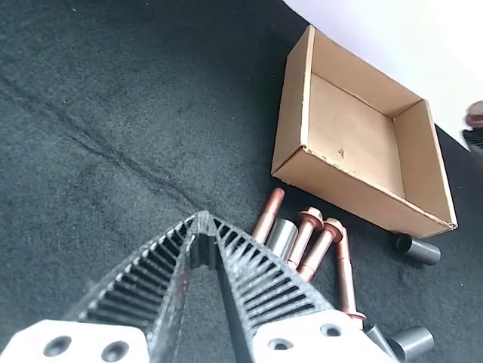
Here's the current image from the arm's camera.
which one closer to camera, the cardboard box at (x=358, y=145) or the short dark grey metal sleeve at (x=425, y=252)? Closer: the short dark grey metal sleeve
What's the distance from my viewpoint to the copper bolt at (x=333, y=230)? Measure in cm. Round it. 32 cm, roughly.
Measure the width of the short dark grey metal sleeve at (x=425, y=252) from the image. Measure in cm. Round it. Something like 2 cm.
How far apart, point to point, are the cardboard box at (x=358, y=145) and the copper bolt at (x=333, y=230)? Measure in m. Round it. Close to 0.17 m.
